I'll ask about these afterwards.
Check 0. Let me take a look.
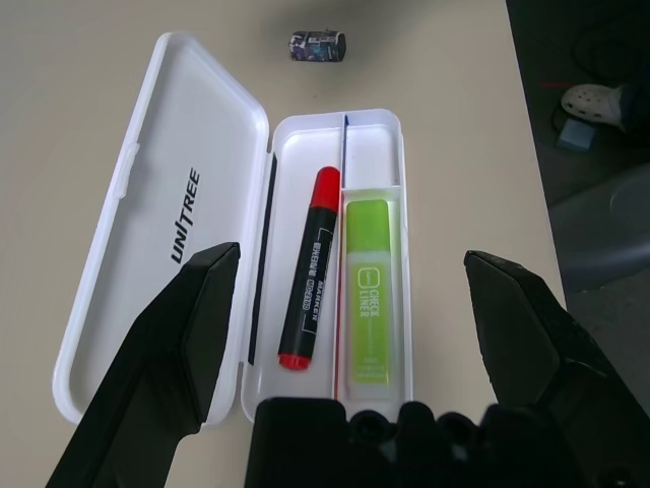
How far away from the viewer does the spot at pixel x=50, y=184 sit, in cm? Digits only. 31.8
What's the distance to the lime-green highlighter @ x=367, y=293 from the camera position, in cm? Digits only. 21.8
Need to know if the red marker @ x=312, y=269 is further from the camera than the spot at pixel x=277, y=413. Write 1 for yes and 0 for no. 1
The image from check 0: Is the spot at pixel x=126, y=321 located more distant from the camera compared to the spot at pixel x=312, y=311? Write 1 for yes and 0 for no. 0
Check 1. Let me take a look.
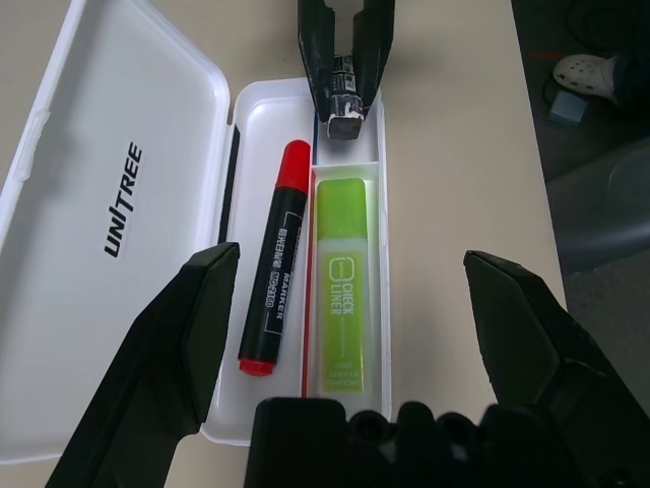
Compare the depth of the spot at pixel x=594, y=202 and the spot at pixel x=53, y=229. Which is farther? spot at pixel x=594, y=202
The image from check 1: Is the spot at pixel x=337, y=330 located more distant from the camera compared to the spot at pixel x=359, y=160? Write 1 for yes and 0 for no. 0
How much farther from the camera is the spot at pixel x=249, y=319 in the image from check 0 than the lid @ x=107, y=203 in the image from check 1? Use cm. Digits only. 5.6
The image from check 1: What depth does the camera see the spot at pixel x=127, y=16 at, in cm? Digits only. 19.0
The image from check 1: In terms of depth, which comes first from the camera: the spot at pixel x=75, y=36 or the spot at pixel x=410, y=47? spot at pixel x=75, y=36
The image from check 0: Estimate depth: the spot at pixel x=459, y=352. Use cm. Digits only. 20.9
